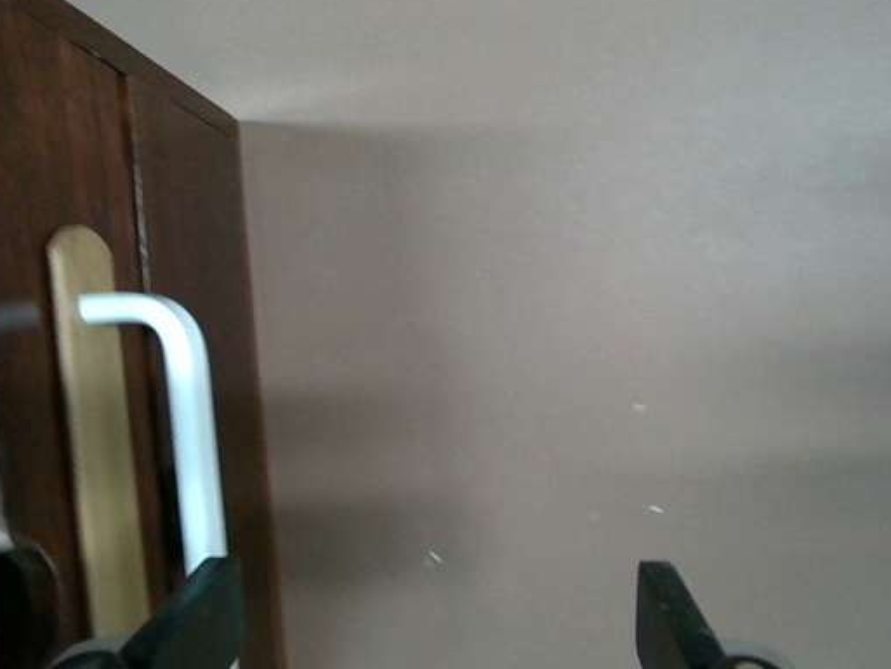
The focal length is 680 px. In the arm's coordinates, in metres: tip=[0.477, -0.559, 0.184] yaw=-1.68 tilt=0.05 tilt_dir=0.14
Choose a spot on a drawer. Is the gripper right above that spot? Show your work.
Drawer: at (25, 266)
Going straight down, the gripper lands at: (467, 444)
Gap right in the picture ~ -0.109 m
Gap up in the picture ~ 0.085 m
Picture right, in the arm's axes = (cos(yaw), sin(yaw)) = (cos(-1.68), sin(-1.68)) = (-0.109, -0.994)
Picture up, in the arm's axes = (-sin(yaw), cos(yaw)) = (0.994, -0.109)
Move = gap right * picture right + gap up * picture up = -0.109 * (-0.109, -0.994) + 0.085 * (0.994, -0.109) = (0.096, 0.099) m
New position = tip + move = (0.477, -0.559) + (0.096, 0.099) = (0.573, -0.460) m
Distance to move = sqrt(0.096**2 + 0.099**2) = 0.138 m
Lined up (within 0.02 m)? 0.138 >= 0.02, so no
